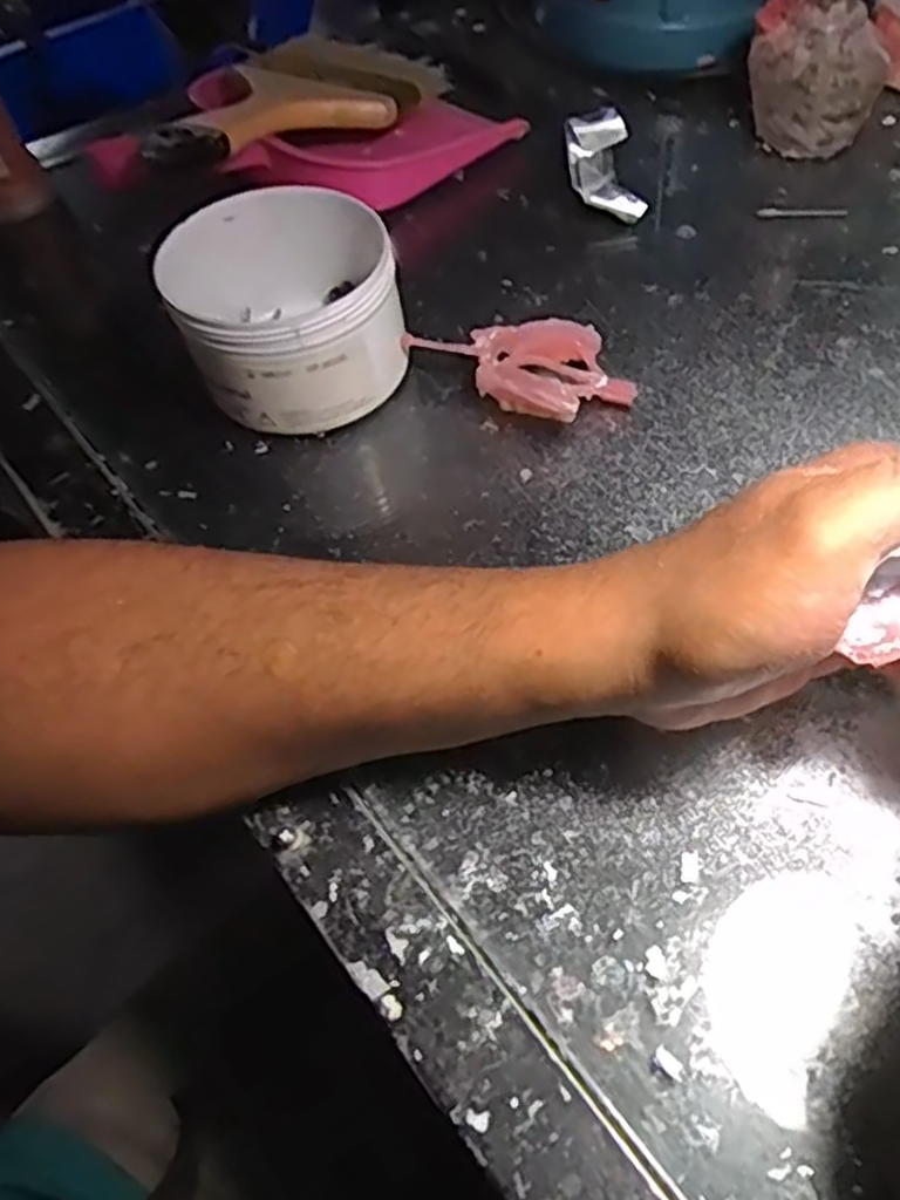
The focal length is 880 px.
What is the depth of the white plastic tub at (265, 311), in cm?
38.1
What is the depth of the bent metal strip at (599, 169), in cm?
47.4
